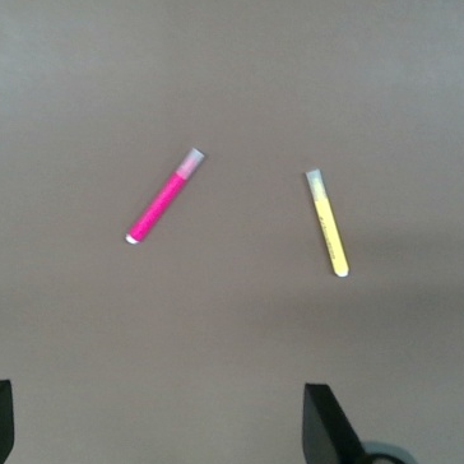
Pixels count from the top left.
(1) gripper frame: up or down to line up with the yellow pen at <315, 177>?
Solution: up
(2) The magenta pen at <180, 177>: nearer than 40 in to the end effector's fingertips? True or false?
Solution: true
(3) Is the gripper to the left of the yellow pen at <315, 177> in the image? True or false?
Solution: true
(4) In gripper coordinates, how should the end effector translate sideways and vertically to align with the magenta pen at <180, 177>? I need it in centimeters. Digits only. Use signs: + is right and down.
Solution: [-0.3, -5.5]
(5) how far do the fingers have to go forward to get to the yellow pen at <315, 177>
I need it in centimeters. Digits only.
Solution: 41.5
